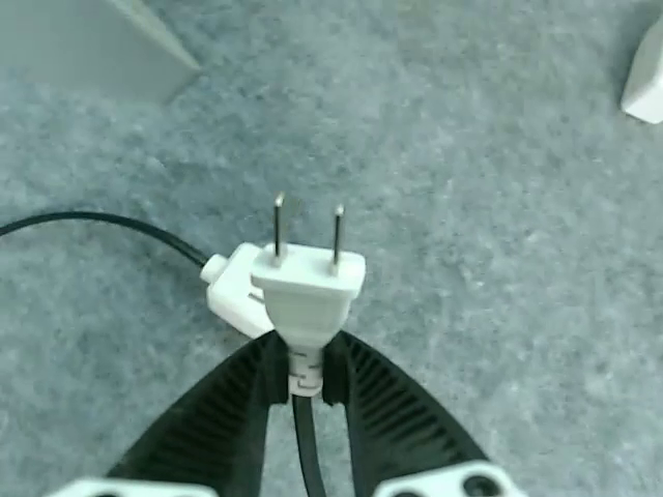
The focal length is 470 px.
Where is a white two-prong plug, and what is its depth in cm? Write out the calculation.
Location: (309, 285)
Endpoints: (251, 276), (348, 312)
Apparent span = √((348 - 251)² + (312 - 276)²) = 103 px
Real span ≈ 2.2 cm
Depth = focal length × real span / apparent span = 470 × 2.2 / 103 = 10.0 cm
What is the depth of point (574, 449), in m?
0.19
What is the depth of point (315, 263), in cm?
9.8
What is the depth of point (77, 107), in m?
0.20
